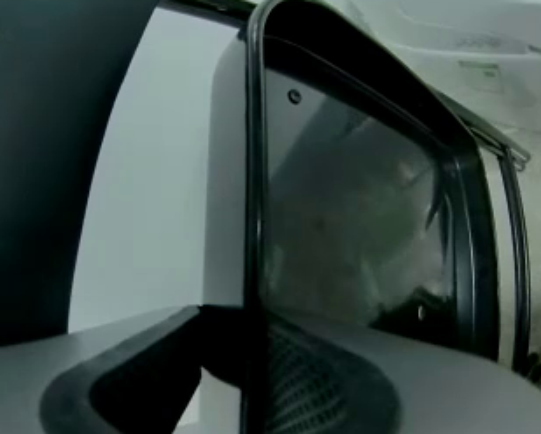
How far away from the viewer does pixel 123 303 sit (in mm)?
303

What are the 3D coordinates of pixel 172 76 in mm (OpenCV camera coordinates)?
(-137, -203, 330)

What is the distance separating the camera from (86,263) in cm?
27.4

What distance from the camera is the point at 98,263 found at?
0.282 m

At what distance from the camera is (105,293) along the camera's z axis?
0.289m

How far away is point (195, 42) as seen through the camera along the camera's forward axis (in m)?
0.337

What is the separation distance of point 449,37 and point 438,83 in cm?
20.2

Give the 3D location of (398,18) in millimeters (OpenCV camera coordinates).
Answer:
(210, -292, 331)

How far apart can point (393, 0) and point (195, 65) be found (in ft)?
1.009

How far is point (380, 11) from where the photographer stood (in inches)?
13.39

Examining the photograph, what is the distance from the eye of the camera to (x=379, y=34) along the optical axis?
427 millimetres

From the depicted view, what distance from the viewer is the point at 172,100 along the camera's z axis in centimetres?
33.5

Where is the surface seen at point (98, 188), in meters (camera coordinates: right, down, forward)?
(-0.210, -0.031, 0.282)

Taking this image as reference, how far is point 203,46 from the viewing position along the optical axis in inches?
13.66
